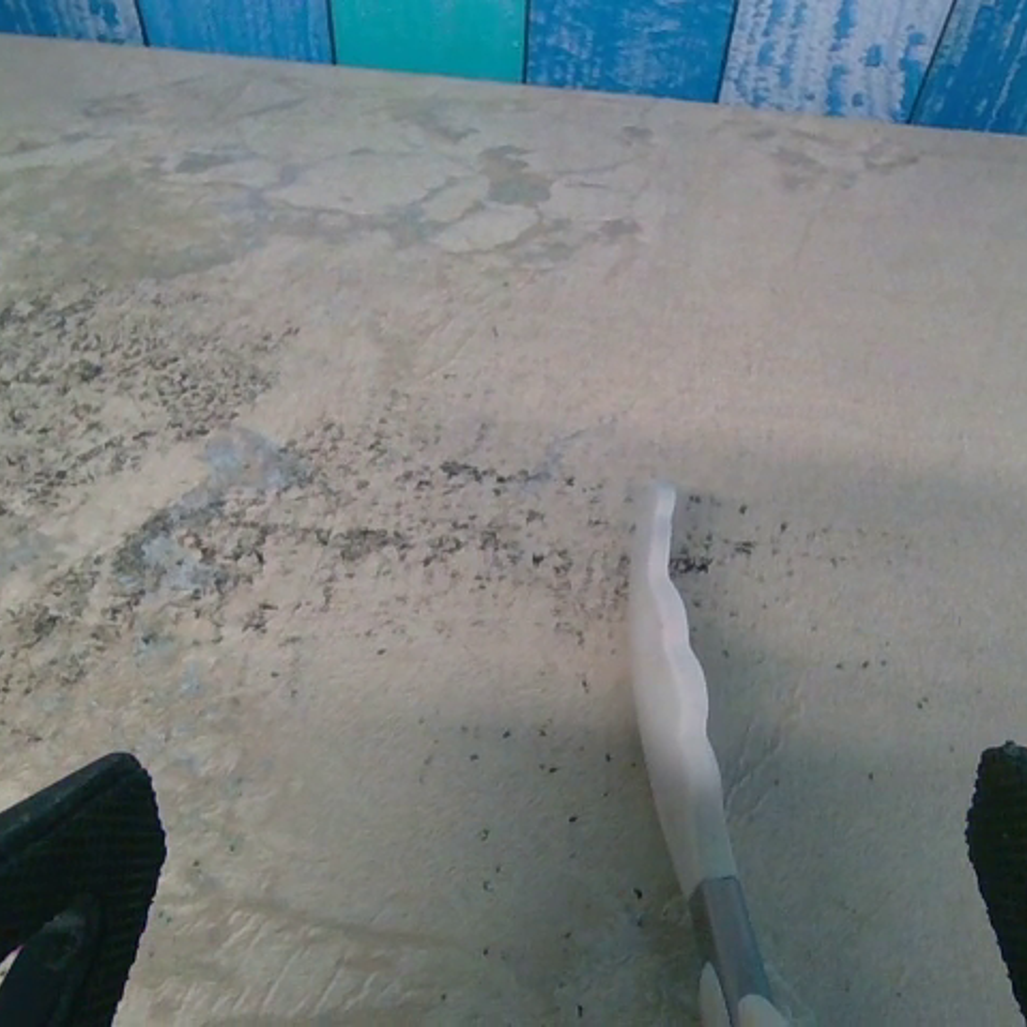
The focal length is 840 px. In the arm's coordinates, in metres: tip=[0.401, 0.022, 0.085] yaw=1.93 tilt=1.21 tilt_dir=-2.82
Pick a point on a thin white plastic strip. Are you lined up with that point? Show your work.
Thin white plastic strip: at (668, 664)
Spot straight below the gripper: (529, 962)
Gap right in the picture ≈ 0.032 m
Gap up in the picture ≈ 0.064 m
Picture right, in the arm's axes = (cos(yaw), sin(yaw)) = (cos(1.93), sin(1.93)) = (-0.352, 0.936)
Picture up, in the arm's axes = (-sin(yaw), cos(yaw)) = (-0.936, -0.352)
Move = gap right * picture right + gap up * picture up = 0.032 * (-0.352, 0.936) + 0.064 * (-0.936, -0.352) = (-0.071, 0.007) m
Target = tip + move = (0.401, 0.022) + (-0.071, 0.007) = (0.330, 0.029) m
Distance to move = sqrt((-0.071)^2 + 0.007^2) = 0.071 m
Lined up (within 0.02 m)? 0.071 >= 0.02, so no
